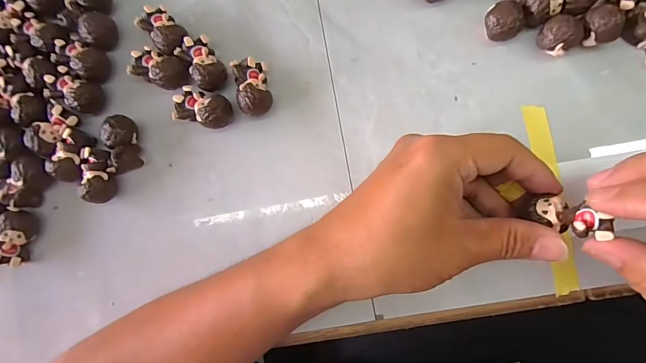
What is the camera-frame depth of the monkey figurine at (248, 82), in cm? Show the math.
Opposite edges: (247, 57), (259, 116)
Physical span across the view ~ 4.3 cm
Span in pixels = sqrt((259 - 247)**2 + (116 - 57)**2) = 60 px
Focal length ~ 380 px
Depth = focal length * physical span / span in pixels = 380 * 4.3 / 60 = 27.2 cm
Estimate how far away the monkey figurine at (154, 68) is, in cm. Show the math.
Opposite edges: (131, 60), (189, 78)
Physical span across the view ~ 4.5 cm
Span in pixels = sqrt((189 - 131)**2 + (78 - 60)**2) = 61 px
Depth = focal length * physical span / span in pixels = 380 * 4.5 / 61 = 28.0 cm
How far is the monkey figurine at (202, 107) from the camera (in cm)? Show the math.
Opposite edges: (172, 99), (233, 115)
Physical span across the view ~ 4.5 cm
Span in pixels = sqrt((233 - 172)**2 + (115 - 99)**2) = 63 px
Depth = focal length * physical span / span in pixels = 380 * 4.5 / 63 = 27.1 cm
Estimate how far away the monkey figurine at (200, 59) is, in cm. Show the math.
Opposite edges: (184, 36), (221, 88)
Physical span across the view ~ 4.7 cm
Span in pixels = sqrt((221 - 184)**2 + (88 - 36)**2) = 64 px
Depth = focal length * physical span / span in pixels = 380 * 4.7 / 64 = 27.9 cm
